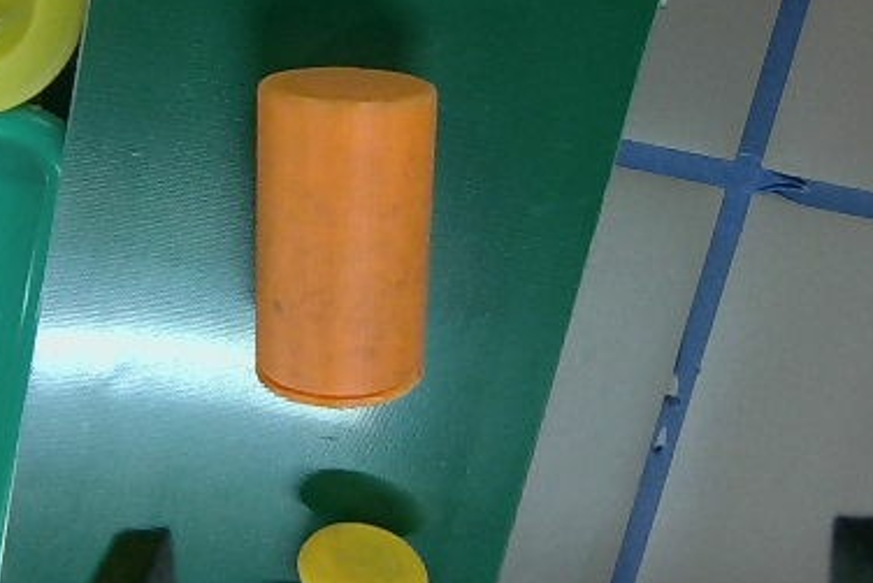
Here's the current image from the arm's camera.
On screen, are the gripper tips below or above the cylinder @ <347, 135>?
The gripper tips appear below the cylinder @ <347, 135> in the photo.
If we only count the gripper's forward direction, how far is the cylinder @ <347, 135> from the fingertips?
10.4 centimeters in the pointing direction.
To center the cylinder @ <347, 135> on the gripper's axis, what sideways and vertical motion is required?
Shift 2.9 centimeters left and 5.2 centimeters up.
